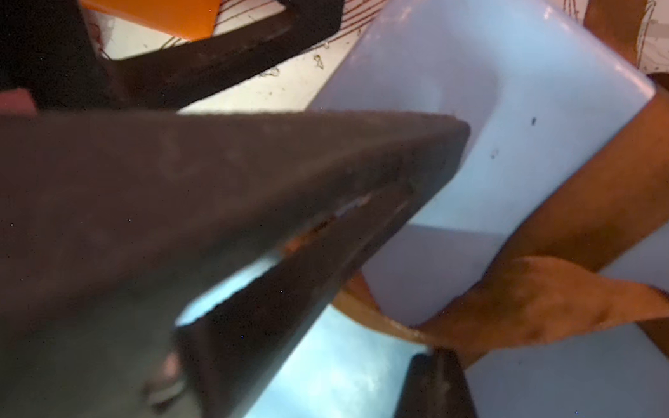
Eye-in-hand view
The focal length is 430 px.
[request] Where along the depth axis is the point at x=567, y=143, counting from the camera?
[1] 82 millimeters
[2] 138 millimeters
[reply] [1] 82 millimeters
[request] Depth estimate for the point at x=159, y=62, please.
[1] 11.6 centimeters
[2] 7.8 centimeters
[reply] [1] 11.6 centimeters
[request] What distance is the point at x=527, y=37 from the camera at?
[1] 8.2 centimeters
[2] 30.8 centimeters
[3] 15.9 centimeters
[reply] [1] 8.2 centimeters
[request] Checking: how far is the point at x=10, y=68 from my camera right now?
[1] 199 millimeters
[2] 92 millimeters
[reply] [2] 92 millimeters
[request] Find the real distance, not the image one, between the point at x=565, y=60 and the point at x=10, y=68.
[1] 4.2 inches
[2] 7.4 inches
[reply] [1] 4.2 inches
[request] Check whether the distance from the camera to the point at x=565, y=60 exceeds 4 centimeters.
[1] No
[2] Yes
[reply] [2] Yes
